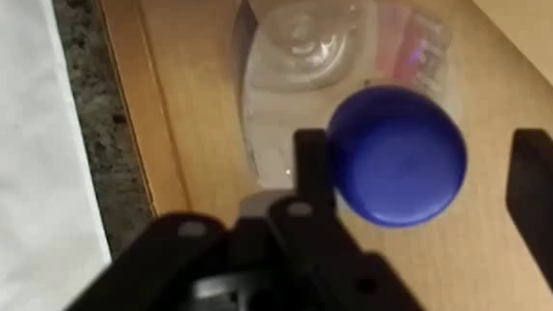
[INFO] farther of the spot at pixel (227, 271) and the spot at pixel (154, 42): The spot at pixel (154, 42).
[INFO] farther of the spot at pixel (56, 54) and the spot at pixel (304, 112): The spot at pixel (56, 54).
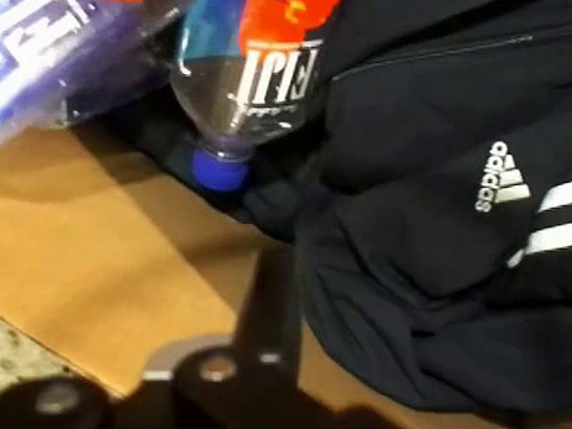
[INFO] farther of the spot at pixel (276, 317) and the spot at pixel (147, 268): The spot at pixel (147, 268).
